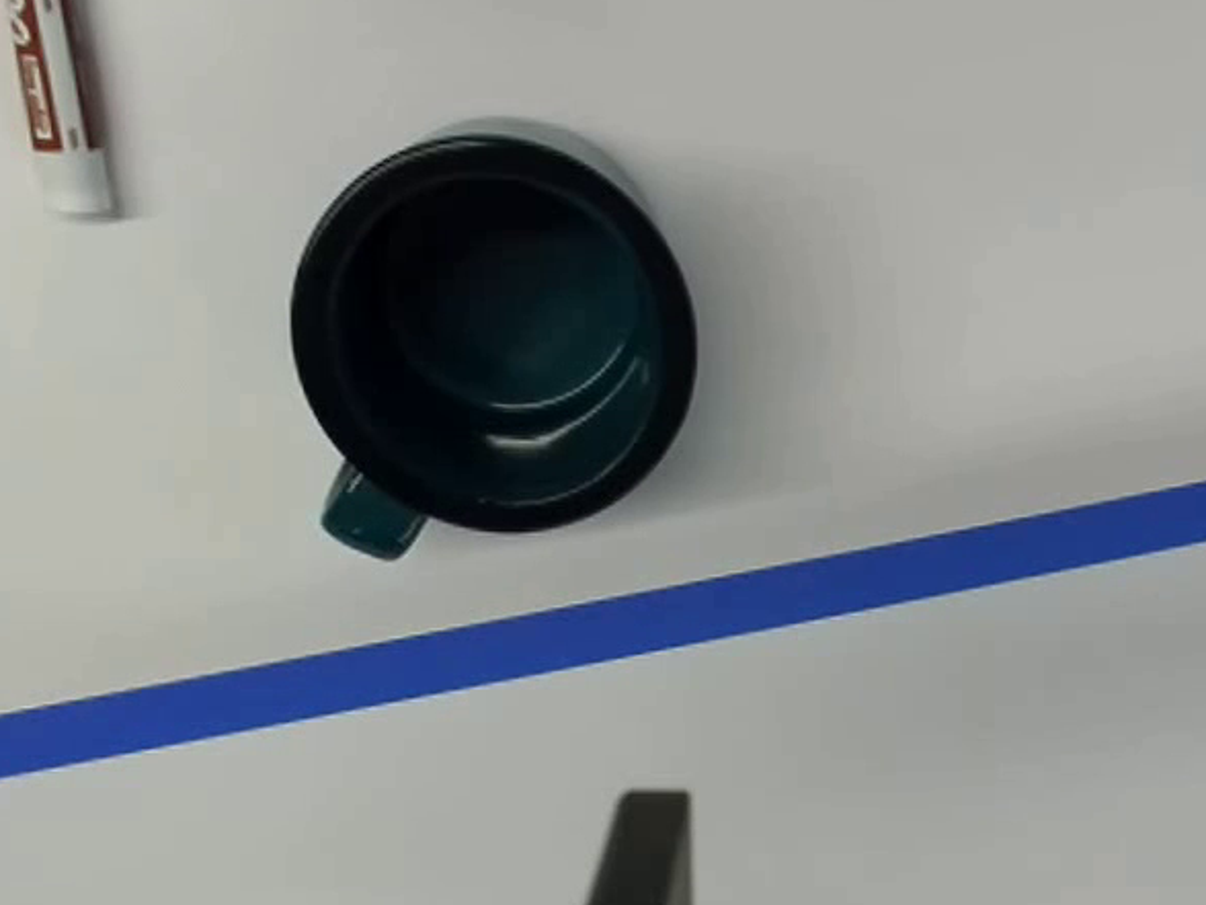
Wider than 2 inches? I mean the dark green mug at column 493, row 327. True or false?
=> true
